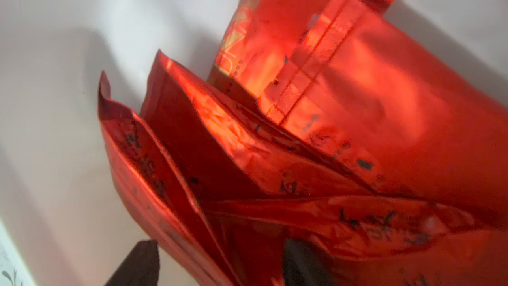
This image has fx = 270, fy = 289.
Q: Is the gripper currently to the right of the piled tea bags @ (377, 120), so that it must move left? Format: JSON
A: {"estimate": false}
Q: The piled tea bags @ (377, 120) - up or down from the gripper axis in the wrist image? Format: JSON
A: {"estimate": "up"}
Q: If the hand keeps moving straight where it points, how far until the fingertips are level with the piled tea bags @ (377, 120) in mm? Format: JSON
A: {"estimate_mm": 17}
